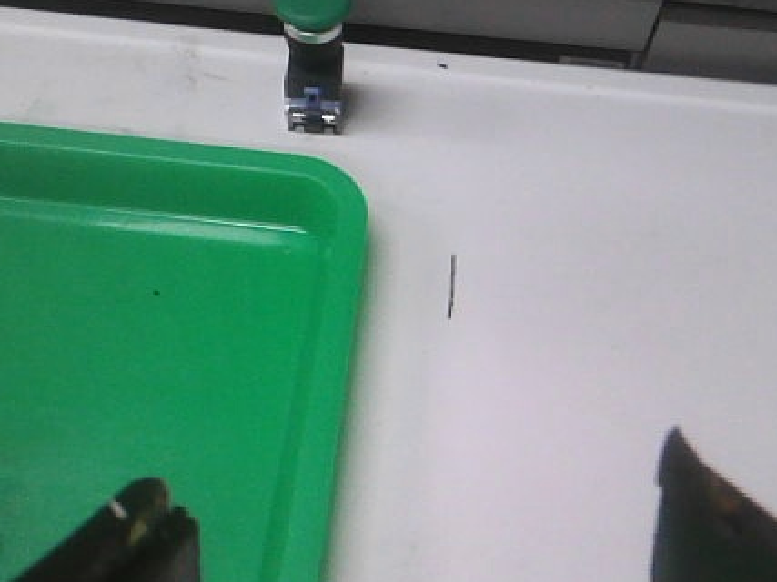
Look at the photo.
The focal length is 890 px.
Projected onto the approach axis, the distance from the fingertips to the green tray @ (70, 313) comes to 28 centimeters.
To be level with the green button, the gripper must still advance 36 centimeters.
Aligning the claw with the green button in the gripper's frame takes 5 centimeters to the left and 5 centimeters up.
